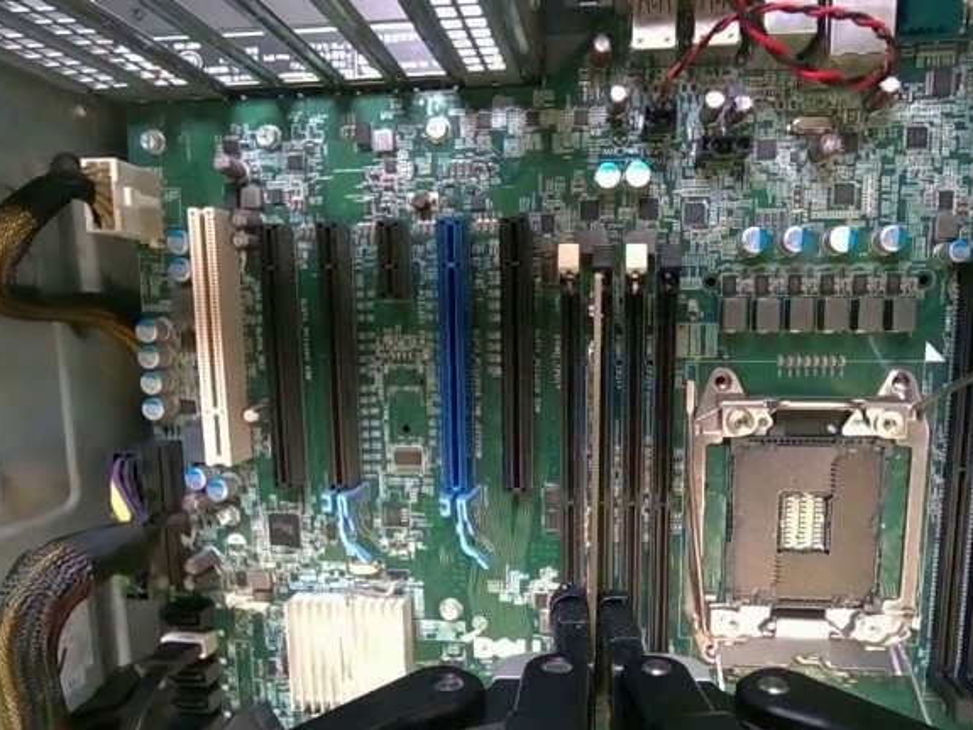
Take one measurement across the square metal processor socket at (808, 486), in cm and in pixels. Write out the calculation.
True size ≈ 8.0 cm
Opposite edges: (807, 637), (810, 398)
Size in the image = √((810 − 807)² + (637 − 398)²) = 239 px
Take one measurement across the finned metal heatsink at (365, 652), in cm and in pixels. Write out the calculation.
True size ≈ 4.5 cm
Opposite edges: (286, 652), (413, 652)
Size in the image = 413 − 286 = 127 px
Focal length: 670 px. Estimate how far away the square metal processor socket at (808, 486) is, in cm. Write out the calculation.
Depth = focal length × true size ÷ size in the image = 670 × 8.0 ÷ 239 = 22.4 cm
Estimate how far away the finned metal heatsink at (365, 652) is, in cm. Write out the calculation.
Depth = focal length × true size ÷ size in the image = 670 × 4.5 ÷ 127 = 23.7 cm
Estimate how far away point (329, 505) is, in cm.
22.7
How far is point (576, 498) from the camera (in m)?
0.227
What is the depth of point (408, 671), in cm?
23.9
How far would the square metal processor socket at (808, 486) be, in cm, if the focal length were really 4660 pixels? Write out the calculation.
Depth = focal length × true size ÷ size in the image = 4660 × 8.0 ÷ 239 = 156.0 cm
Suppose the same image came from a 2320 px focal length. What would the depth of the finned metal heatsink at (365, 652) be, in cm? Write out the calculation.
Depth = focal length × true size ÷ size in the image = 2320 × 4.5 ÷ 127 = 82.2 cm
